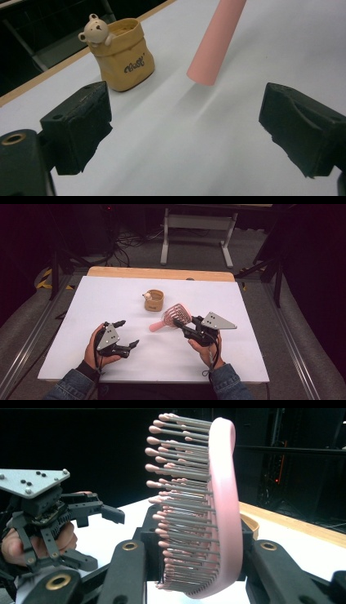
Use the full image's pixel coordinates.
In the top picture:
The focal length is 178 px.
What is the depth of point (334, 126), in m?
0.061
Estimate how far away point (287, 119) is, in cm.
8.0
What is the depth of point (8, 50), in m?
1.223
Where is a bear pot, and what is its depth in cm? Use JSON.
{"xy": [127, 63], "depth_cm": 23.8}
